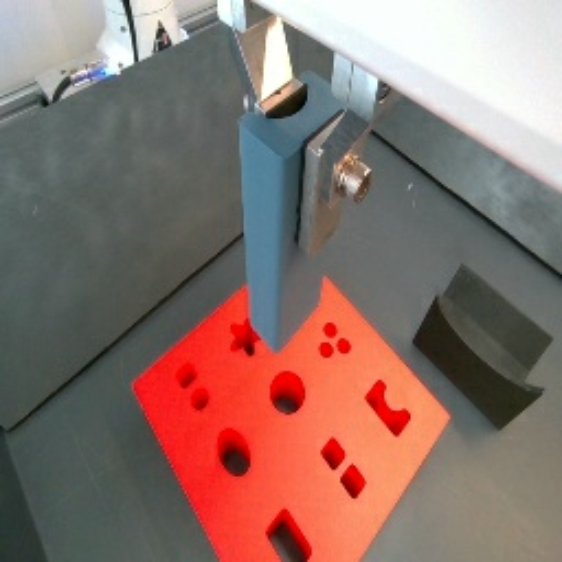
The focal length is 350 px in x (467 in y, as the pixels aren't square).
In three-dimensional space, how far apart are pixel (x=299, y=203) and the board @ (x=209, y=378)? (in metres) 0.247m
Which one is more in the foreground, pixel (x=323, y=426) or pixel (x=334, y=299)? pixel (x=323, y=426)
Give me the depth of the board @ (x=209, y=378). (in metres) 0.351m
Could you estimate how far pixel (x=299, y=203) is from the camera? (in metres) 0.137m
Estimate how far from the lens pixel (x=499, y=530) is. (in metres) 0.341m
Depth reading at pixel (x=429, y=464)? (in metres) 0.368m
